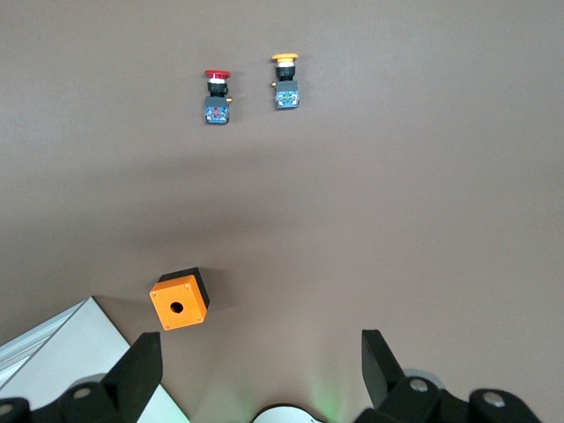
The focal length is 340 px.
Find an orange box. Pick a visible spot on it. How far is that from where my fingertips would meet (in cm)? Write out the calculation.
Where the fingertips would meet: pixel (261, 337), depth: about 16.4 cm
Orange box: pixel (179, 295), depth: about 56.7 cm
Forward = object depth - fingertip depth = 56.7 - 16.4 = 40.3 cm
Right of the fingertips: about -16.4 cm
Down from the fingertips: about 7.8 cm
Distance = sqrt(forward^2 + right^2 + down^2) = sqrt(40.3^2 + (-16.4)^2 + 7.8^2) = 44.2 cm
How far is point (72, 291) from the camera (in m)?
0.629
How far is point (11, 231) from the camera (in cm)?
59.3
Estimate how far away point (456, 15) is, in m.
0.505
